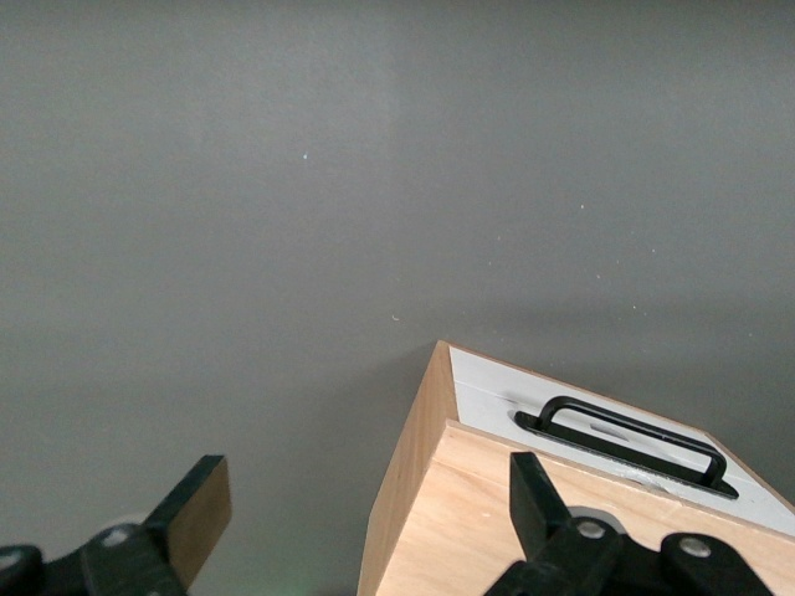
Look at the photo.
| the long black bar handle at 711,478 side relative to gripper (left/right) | right |
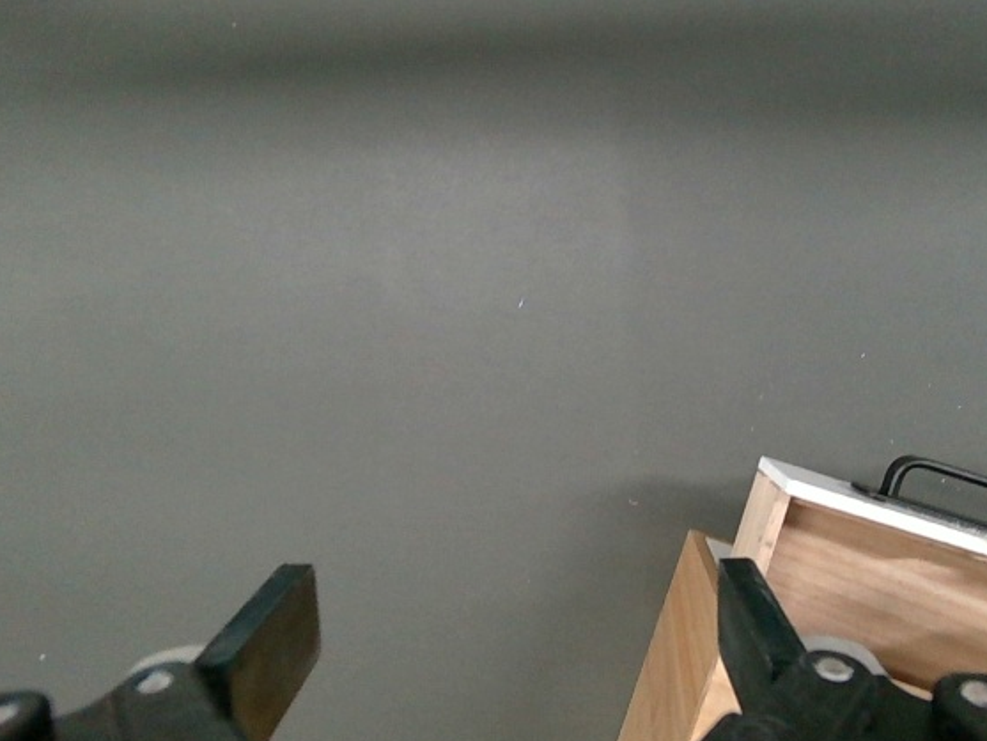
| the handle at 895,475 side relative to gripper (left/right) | right |
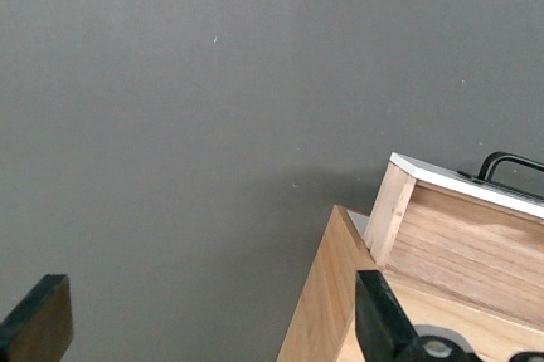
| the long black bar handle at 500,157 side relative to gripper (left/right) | right |
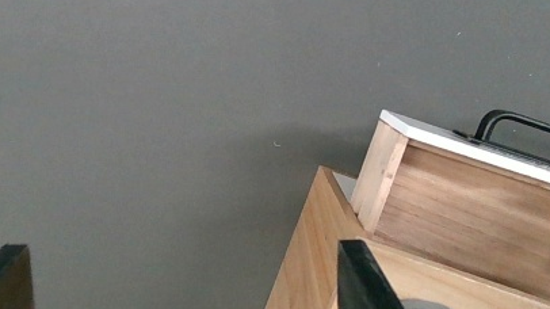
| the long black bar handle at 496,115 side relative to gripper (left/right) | right |
